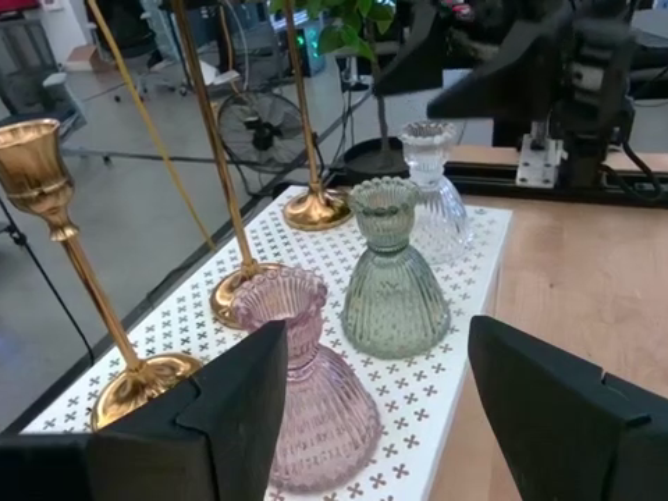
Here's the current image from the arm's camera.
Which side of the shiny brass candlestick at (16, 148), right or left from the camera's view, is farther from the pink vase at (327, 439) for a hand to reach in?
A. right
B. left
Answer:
B.
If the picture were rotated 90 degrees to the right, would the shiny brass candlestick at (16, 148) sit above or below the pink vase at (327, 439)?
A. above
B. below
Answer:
A.
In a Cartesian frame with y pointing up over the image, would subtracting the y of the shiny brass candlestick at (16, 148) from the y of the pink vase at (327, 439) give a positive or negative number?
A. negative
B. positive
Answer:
A.
